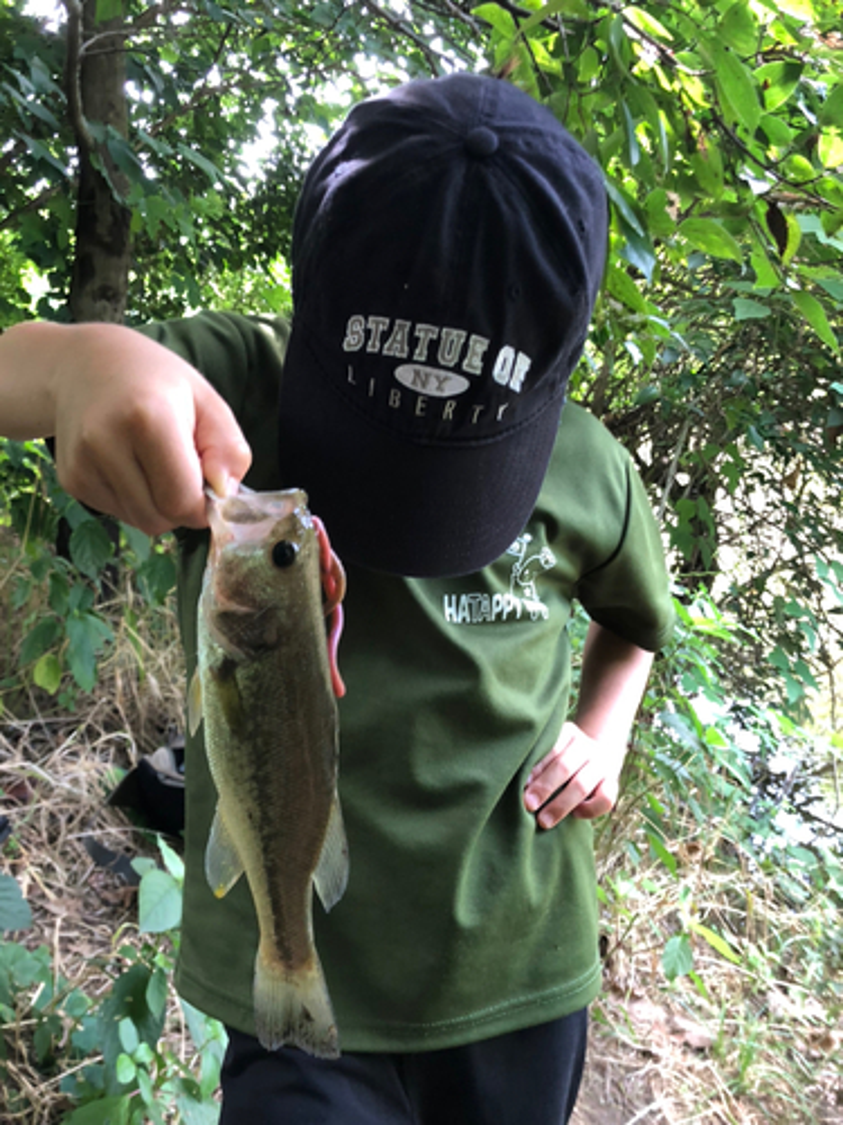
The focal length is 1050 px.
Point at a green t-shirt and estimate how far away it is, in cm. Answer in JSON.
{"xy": [441, 748], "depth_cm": 58.6}
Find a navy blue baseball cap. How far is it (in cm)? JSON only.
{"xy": [437, 322], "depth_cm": 54.0}
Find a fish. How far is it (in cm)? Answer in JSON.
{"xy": [275, 743], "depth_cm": 47.6}
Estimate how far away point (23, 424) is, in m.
0.493
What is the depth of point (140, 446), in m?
0.446
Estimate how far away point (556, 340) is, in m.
0.564
